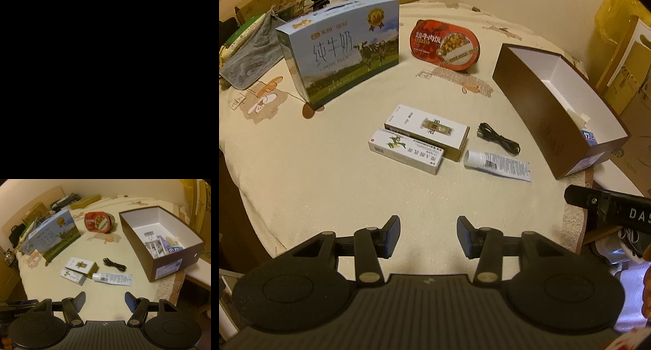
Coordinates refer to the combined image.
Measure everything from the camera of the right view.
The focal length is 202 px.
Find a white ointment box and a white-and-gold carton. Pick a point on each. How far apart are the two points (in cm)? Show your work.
White ointment box: pixel (407, 152), depth ≈ 33.3 cm
White-and-gold carton: pixel (427, 131), depth ≈ 34.5 cm
Offset in the image plane ≈ 5.1 cm
Depth offset = 34.5 - 33.3 = 1.2 cm
Straight-line distance = sqrt(offset in the image plane^2 + depth offset^2) = sqrt(5.1^2 + 1.2^2) = 5.2 cm
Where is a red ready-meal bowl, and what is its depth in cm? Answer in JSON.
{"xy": [444, 44], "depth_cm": 48.0}
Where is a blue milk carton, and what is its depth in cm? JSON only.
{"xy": [340, 51], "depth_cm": 35.0}
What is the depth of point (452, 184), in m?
0.339
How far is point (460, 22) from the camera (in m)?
0.766
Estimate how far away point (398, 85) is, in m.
0.462
